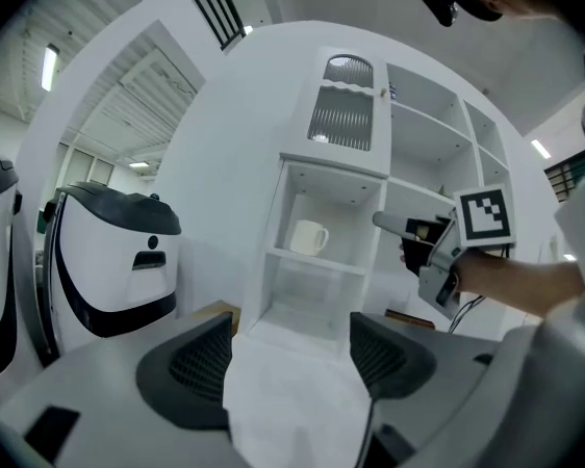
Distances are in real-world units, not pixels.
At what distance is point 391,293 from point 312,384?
1.687 feet

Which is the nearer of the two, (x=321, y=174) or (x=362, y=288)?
(x=362, y=288)

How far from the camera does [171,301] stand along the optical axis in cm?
60.4

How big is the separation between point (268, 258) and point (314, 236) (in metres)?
0.141

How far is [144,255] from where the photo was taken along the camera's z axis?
1.469ft

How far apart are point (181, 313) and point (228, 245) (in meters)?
0.537

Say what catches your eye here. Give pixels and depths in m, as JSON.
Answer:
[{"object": "cup", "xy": [309, 237], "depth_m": 0.420}]

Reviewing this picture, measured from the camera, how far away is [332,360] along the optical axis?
33.2 centimetres

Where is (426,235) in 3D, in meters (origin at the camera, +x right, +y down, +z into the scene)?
(0.175, 0.001, 0.170)

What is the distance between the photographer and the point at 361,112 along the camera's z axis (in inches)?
15.43

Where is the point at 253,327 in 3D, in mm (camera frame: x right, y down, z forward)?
(-116, 277, 417)

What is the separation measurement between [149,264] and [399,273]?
101.6cm

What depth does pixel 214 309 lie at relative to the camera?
61.7 centimetres

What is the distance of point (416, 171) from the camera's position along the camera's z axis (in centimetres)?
59.3

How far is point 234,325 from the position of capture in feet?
1.848

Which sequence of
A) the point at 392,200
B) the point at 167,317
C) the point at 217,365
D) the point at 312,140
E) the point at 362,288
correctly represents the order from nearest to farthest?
the point at 217,365, the point at 362,288, the point at 312,140, the point at 392,200, the point at 167,317

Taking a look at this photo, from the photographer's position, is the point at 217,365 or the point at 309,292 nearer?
the point at 217,365

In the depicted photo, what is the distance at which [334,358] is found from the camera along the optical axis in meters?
0.340
